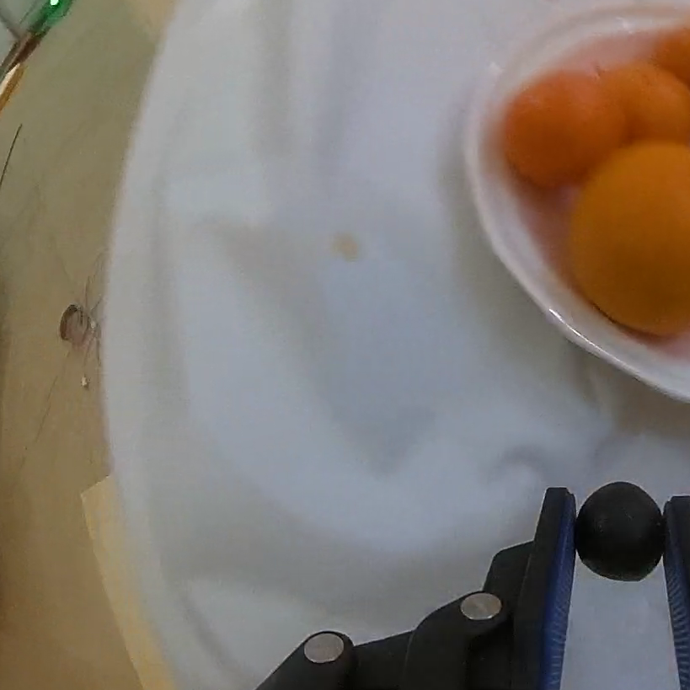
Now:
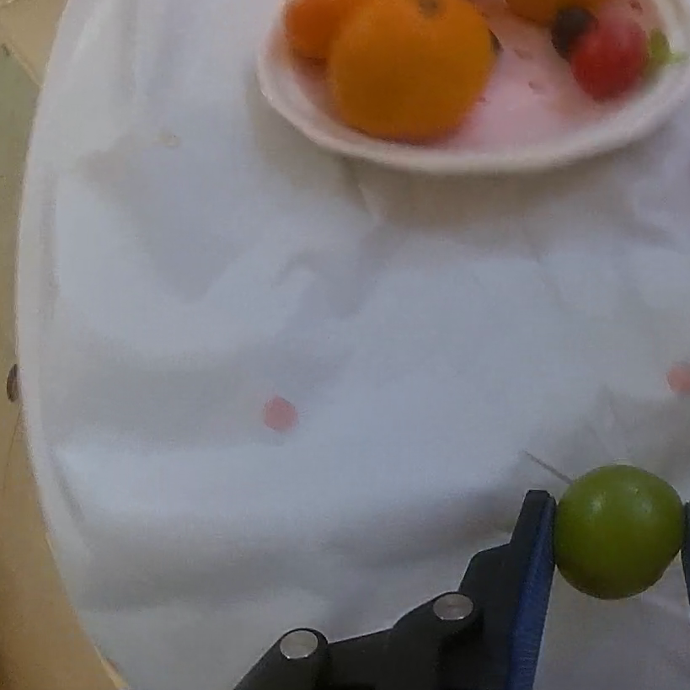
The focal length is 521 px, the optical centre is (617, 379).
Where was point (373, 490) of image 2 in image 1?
out of view
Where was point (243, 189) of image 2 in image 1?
[442, 339]
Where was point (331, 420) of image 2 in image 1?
hidden
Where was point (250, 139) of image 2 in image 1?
[450, 269]
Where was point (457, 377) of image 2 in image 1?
hidden
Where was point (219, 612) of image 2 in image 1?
out of view
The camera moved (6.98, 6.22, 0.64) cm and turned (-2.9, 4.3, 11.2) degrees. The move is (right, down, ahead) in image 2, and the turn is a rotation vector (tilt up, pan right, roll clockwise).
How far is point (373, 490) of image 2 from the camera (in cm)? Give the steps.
Same point in image 1: out of view, so can't triangulate
Estimated depth ≈ 13.4 cm
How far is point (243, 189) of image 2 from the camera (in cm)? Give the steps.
Same point in image 1: (442, 339)
Lens distortion: too large to triangulate
Estimated depth ≈ 14.6 cm
